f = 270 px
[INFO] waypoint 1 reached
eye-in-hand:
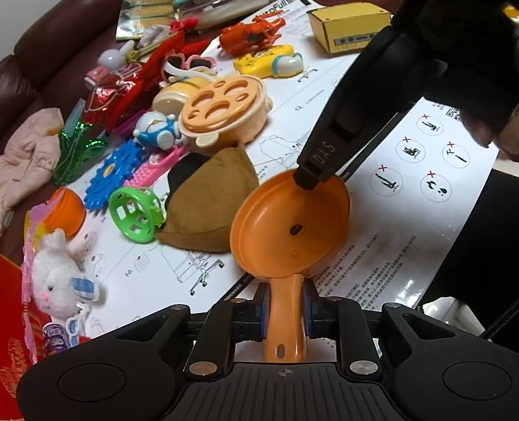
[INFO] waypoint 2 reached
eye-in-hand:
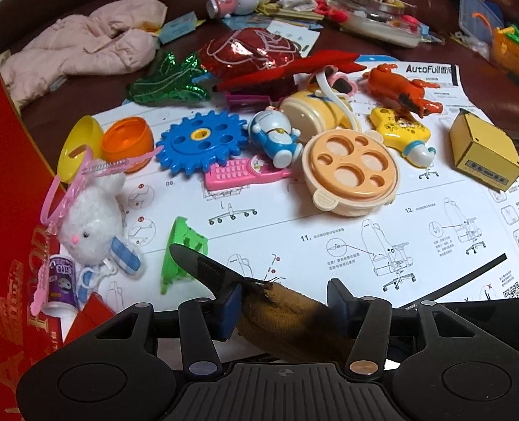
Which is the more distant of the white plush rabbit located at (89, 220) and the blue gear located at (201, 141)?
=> The blue gear.
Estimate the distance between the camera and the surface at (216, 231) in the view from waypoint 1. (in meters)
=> 0.224 meters.
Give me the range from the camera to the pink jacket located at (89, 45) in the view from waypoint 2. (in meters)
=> 0.569 meters.
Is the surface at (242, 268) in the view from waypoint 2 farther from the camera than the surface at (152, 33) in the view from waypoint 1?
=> No.
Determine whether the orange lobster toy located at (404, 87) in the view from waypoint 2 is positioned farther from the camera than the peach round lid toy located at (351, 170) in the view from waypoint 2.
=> Yes.
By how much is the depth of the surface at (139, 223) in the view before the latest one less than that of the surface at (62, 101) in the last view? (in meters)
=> 0.212 meters.
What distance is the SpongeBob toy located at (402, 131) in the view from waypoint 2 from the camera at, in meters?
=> 0.330 meters.
